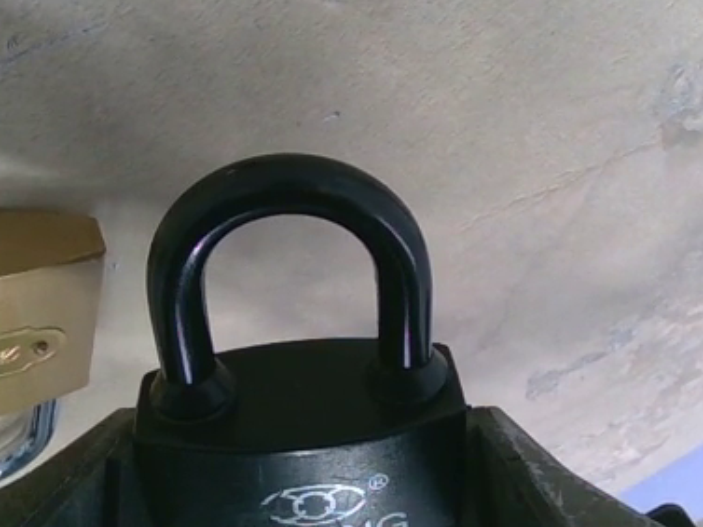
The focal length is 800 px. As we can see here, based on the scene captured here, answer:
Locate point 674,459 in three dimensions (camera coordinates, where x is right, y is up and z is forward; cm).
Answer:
(26.0, -15.8, 63.8)

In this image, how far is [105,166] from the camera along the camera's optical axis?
15.3 cm

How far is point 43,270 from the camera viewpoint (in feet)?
0.480

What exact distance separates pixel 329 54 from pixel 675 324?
27.2cm

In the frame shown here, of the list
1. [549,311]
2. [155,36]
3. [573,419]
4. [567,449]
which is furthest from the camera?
[567,449]

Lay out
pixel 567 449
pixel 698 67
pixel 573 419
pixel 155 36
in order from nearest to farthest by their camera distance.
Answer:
pixel 155 36
pixel 698 67
pixel 573 419
pixel 567 449

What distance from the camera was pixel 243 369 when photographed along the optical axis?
134 millimetres

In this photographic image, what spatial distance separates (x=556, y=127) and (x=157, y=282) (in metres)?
0.124

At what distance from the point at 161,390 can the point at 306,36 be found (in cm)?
6.9

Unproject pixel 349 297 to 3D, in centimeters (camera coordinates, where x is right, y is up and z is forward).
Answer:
(-0.1, -1.0, 22.9)

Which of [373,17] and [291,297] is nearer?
[373,17]

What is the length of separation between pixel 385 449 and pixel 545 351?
8.63 inches

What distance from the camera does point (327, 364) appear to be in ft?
0.443

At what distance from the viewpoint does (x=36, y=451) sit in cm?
20.9

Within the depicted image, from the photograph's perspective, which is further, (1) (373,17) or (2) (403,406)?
(1) (373,17)

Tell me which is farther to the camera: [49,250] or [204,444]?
[49,250]

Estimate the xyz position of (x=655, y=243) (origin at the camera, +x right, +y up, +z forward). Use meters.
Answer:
(0.108, 0.007, 0.283)

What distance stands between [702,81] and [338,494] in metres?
0.155

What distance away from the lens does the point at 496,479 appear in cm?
11.1

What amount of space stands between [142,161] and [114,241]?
0.94 inches

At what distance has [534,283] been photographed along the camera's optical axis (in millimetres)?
270

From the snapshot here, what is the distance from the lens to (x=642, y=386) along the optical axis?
0.426 metres

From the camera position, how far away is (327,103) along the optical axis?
0.535 ft
